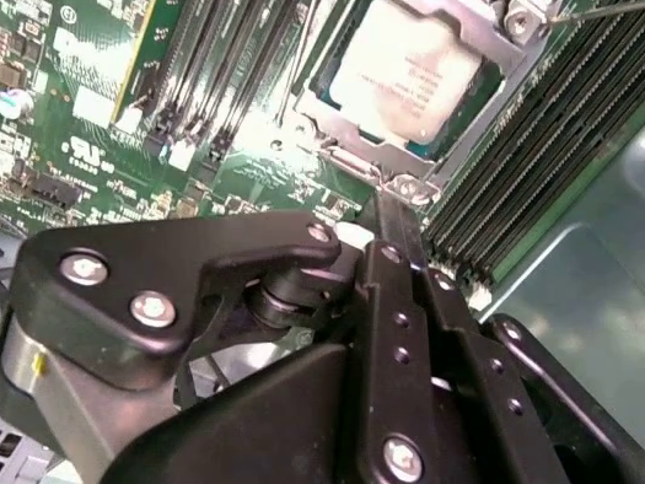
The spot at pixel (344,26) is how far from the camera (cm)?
Roughly 16.8 cm
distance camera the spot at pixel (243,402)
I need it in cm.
Roughly 6.8 cm
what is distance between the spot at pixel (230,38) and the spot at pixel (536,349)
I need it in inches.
Roughly 5.5 in
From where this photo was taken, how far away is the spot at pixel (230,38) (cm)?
Roughly 17.1 cm
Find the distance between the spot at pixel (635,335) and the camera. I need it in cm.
Roughly 14.8 cm
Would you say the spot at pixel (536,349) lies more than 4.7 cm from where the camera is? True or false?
True
